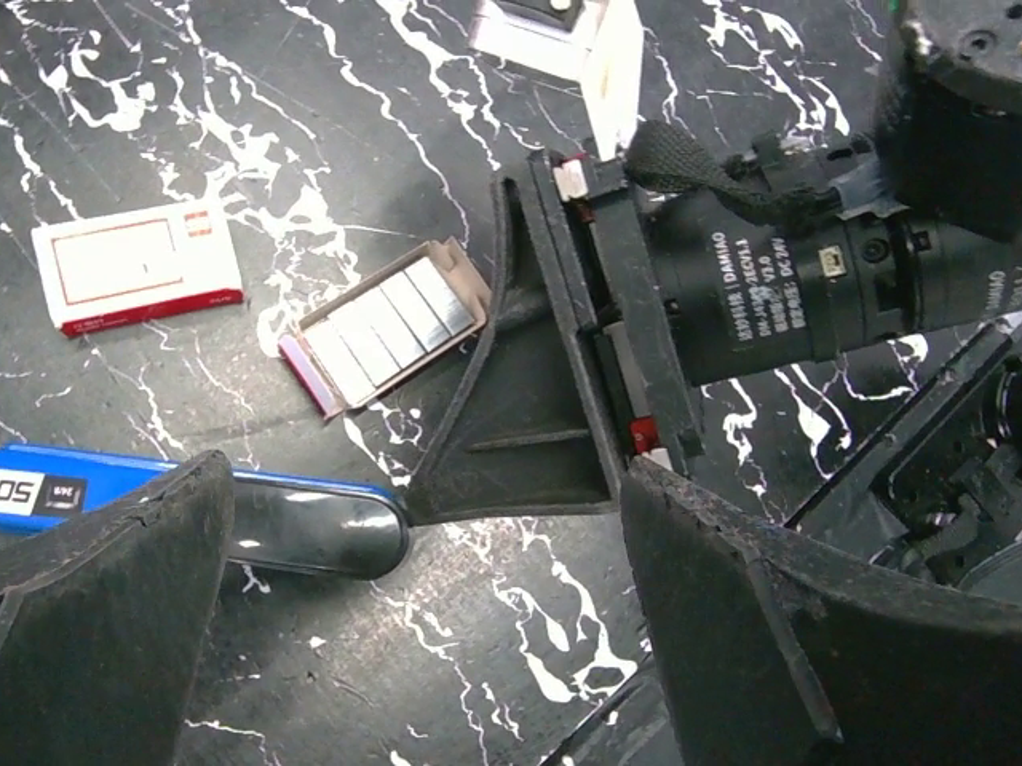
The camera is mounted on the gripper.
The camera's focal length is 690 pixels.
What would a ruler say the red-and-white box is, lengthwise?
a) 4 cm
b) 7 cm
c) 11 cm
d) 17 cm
b) 7 cm
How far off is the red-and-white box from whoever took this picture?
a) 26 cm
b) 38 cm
a) 26 cm
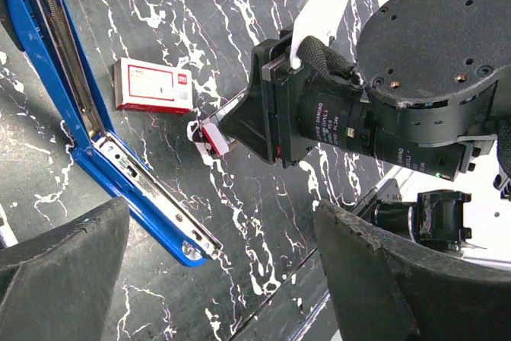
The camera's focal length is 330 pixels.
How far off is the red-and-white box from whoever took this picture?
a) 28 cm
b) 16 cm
a) 28 cm
